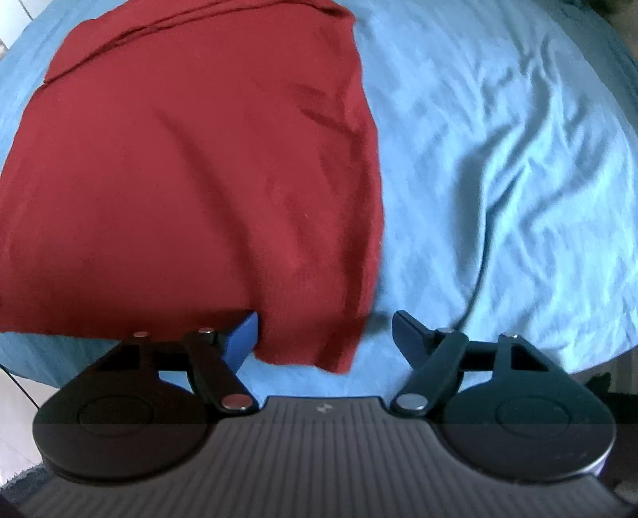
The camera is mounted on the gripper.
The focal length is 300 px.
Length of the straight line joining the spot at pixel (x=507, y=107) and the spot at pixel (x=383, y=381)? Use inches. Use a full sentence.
The distance separating the spot at pixel (x=507, y=107) and the spot at pixel (x=383, y=381) is roughly 10.3 in.
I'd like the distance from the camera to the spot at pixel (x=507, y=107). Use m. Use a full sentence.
From the lens, the spot at pixel (x=507, y=107) is about 0.215 m away.
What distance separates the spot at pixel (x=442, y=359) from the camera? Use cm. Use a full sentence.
Measured from the camera, the spot at pixel (x=442, y=359) is 7.6 cm away.
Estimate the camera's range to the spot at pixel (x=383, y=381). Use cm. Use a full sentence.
The camera is separated from the spot at pixel (x=383, y=381) by 15.2 cm.
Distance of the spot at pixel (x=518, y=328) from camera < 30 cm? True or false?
true
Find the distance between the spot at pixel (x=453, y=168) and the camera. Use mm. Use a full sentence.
The range from the camera to the spot at pixel (x=453, y=168) is 188 mm.
